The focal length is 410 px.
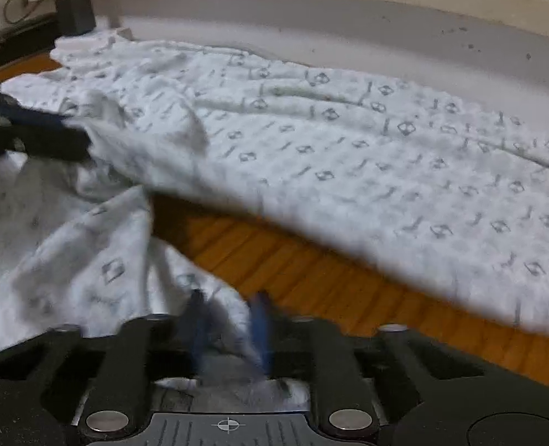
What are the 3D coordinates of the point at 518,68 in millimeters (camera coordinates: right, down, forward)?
(193, -115, 265)

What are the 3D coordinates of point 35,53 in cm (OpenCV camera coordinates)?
(-38.6, -27.7, 55.2)

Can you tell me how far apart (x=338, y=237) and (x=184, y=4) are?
0.390m

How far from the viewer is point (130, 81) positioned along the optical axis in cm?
35.1

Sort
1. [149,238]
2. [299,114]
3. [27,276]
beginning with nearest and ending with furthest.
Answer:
1. [27,276]
2. [149,238]
3. [299,114]

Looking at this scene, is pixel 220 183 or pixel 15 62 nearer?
pixel 220 183

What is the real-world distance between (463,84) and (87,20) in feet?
1.624

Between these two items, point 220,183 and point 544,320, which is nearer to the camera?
point 544,320

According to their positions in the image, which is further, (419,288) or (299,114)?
(299,114)

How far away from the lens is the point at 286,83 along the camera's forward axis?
1.064ft

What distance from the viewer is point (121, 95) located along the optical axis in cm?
32.8

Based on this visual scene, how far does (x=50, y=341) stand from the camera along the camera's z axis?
3.02 inches

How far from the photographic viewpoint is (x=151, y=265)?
0.160 m

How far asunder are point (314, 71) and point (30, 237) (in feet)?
0.853

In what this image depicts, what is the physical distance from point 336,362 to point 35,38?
0.697 metres

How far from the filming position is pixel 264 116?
304mm

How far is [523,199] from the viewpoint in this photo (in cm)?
21.5

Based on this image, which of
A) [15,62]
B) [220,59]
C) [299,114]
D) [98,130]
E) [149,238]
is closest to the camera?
[149,238]

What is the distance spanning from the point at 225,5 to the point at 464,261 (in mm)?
370

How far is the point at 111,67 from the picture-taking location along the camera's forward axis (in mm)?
391

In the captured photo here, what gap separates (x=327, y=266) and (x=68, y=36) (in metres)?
0.521

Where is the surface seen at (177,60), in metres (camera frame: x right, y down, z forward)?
(-0.099, -0.171, 0.402)

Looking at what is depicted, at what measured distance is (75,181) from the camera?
0.664ft
